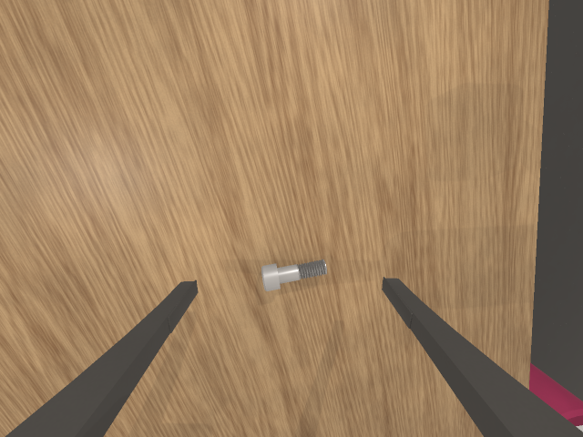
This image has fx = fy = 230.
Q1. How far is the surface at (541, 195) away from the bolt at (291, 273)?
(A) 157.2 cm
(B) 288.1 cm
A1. A

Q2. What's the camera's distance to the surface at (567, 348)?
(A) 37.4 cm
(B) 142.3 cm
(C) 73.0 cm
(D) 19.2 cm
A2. B

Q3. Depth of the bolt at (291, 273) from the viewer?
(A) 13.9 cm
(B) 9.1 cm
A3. A

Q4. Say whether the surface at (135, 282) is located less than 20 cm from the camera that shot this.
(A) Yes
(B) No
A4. A

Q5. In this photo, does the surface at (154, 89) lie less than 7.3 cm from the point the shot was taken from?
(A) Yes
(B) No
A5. B

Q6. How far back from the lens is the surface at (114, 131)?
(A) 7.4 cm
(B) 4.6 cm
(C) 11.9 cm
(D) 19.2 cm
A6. C

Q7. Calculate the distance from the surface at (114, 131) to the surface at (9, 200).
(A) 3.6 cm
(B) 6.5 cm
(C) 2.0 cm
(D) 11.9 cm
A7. B

